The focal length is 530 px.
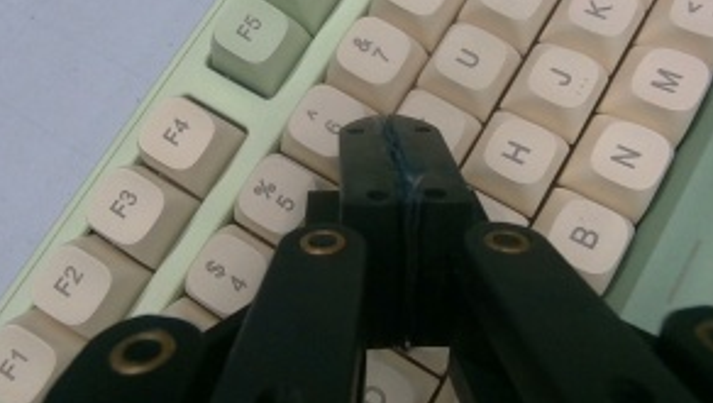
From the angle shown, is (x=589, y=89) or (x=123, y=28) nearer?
(x=589, y=89)

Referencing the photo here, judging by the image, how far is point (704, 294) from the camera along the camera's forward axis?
97 millimetres

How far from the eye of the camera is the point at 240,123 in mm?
123

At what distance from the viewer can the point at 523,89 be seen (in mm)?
113

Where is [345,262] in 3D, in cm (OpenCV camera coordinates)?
(-0.2, 0.8, 7.3)

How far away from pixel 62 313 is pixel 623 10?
13.4 cm

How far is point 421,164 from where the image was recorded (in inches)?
3.53

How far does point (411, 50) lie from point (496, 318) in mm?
69

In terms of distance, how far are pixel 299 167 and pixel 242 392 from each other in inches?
2.49

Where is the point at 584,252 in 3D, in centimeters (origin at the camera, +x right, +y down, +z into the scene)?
(4.4, 1.0, 10.2)

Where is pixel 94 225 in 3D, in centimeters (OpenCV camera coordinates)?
(-5.5, 0.5, 11.0)

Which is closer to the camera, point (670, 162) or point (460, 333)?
point (460, 333)

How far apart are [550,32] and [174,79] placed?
8.8 centimetres

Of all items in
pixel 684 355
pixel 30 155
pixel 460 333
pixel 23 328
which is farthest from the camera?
pixel 30 155

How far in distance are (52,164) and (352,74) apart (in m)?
0.107

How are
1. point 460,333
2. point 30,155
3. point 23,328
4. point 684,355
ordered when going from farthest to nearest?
point 30,155 > point 23,328 > point 460,333 > point 684,355

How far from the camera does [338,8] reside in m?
0.126

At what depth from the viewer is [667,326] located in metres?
0.064

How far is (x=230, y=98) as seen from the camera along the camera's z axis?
0.410 ft

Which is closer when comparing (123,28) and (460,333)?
(460,333)

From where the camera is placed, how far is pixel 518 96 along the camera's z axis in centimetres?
11.3

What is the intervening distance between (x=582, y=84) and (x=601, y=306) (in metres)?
0.062

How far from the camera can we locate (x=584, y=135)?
113 mm
